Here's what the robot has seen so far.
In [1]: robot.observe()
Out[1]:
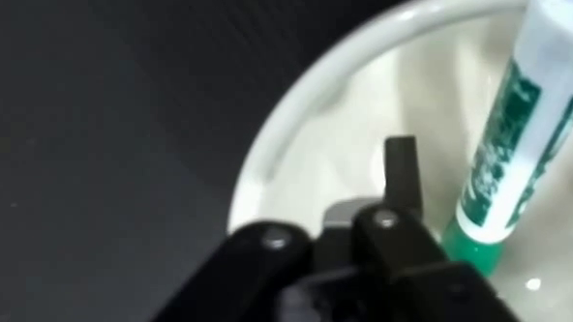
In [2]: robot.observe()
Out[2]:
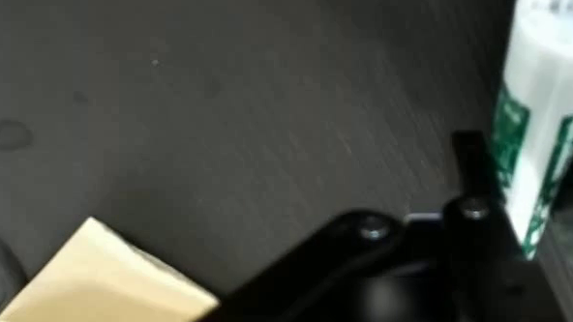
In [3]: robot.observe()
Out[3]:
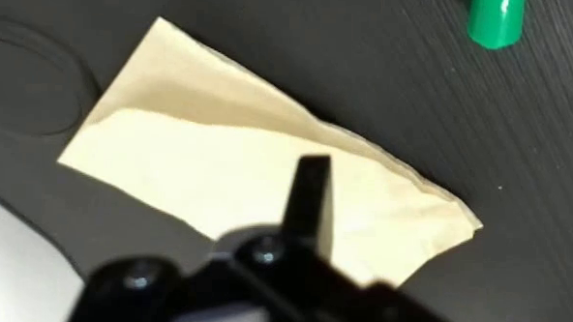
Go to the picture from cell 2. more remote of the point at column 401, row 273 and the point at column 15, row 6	the point at column 15, row 6
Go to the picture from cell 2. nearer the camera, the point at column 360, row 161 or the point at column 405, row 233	the point at column 405, row 233
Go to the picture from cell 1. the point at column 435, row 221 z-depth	22 cm
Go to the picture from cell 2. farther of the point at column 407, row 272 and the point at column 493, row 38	the point at column 493, row 38
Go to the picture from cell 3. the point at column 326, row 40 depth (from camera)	26 cm
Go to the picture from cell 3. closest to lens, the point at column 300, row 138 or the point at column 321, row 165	the point at column 321, row 165
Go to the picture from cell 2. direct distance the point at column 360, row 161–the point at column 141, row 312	12 cm
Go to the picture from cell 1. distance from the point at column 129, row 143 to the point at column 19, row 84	3 cm
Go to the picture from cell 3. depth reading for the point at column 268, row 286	11 cm
